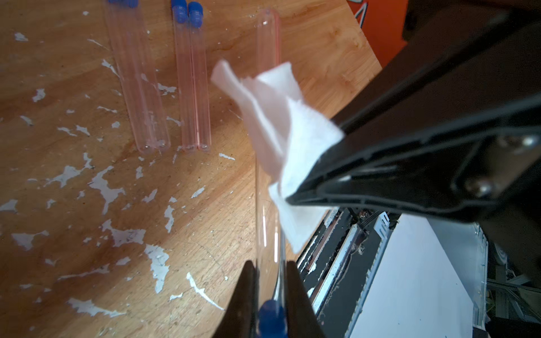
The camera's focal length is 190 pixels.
How far left/right must the TCP travel to sit in line with the stray test tube near x=188, y=128?
(A) left by 9 cm (B) right by 9 cm
A

Does the TCP fall short of the stray test tube near x=188, y=128 after 10 cm along its heading?
(A) Yes (B) No
A

